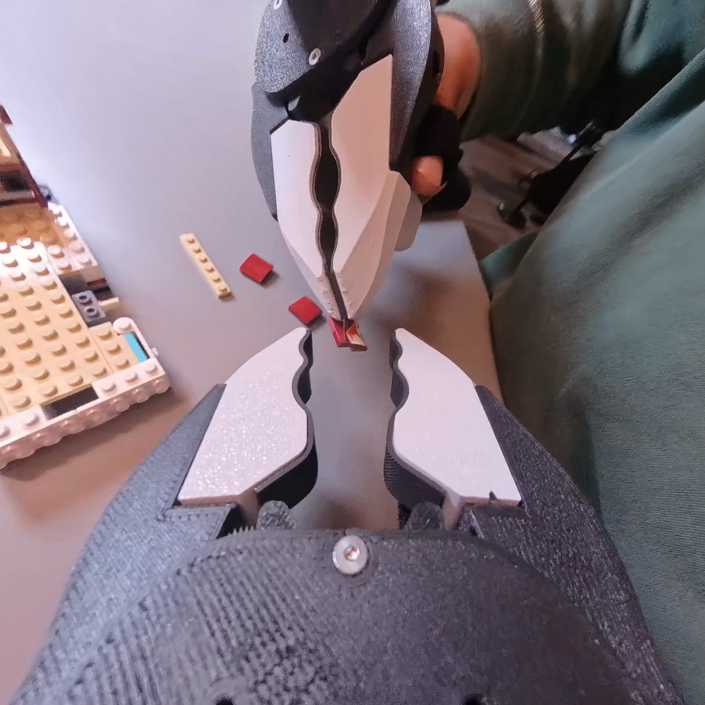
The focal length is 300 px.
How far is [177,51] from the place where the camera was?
27.6 cm

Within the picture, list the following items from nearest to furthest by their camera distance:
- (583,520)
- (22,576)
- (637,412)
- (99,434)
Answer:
1. (583,520)
2. (22,576)
3. (99,434)
4. (637,412)

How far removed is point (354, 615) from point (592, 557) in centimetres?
4.4

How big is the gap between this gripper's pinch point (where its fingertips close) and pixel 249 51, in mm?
388

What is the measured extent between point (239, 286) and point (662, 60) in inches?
13.80

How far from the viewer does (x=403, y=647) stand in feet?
0.133

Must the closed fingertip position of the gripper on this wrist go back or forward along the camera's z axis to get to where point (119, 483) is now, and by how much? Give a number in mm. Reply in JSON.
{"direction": "back", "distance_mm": 19}

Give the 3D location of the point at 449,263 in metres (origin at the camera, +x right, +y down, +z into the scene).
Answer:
(0.094, -0.086, 0.286)

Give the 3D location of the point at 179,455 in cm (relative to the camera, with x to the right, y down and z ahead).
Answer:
(-4.1, 2.5, 7.0)

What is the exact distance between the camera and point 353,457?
167 mm

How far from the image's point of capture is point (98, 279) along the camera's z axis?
150 millimetres

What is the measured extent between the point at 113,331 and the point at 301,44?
5.76 inches

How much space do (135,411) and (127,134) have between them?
0.674 ft

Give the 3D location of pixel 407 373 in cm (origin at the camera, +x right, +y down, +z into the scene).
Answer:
(1.8, 0.7, 9.8)

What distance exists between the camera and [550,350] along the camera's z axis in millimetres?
206

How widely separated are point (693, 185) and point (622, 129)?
0.103m

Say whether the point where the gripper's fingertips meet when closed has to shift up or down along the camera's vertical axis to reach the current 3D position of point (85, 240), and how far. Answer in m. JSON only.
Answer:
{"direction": "up", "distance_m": 0.054}

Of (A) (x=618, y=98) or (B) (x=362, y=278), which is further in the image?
(A) (x=618, y=98)

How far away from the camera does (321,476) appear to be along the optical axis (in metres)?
0.156

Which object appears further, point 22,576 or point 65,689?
point 22,576

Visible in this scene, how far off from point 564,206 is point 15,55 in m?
0.419

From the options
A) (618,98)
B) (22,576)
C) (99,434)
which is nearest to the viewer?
(22,576)

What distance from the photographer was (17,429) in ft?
0.348

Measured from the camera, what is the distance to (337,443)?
0.549 ft

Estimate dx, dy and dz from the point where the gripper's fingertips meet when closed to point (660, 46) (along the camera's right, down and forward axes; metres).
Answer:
(0.226, -0.215, 0.072)

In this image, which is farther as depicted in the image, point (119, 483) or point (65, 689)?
point (119, 483)

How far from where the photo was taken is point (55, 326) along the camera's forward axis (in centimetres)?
12.5
